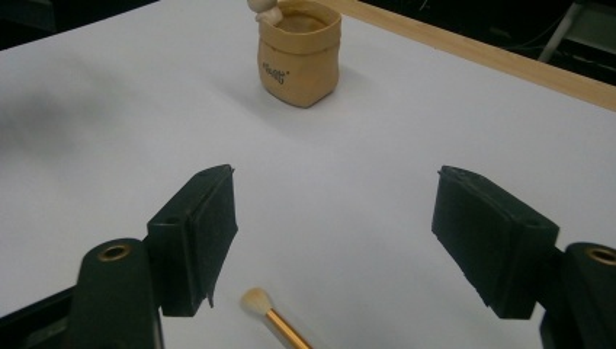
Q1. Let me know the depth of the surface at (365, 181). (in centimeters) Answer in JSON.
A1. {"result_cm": 25.5}

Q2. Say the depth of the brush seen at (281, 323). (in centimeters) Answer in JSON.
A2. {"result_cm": 18.3}

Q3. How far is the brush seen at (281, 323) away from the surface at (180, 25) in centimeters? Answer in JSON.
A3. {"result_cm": 42.7}

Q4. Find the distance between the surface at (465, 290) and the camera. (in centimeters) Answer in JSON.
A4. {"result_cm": 19.7}

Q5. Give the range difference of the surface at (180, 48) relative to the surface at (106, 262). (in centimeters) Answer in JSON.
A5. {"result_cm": 33.7}

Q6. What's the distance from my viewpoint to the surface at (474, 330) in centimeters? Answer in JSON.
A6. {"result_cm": 18.1}

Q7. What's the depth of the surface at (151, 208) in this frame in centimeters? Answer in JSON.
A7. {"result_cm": 24.1}

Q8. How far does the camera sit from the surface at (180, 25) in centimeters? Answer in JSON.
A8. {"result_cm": 44.3}

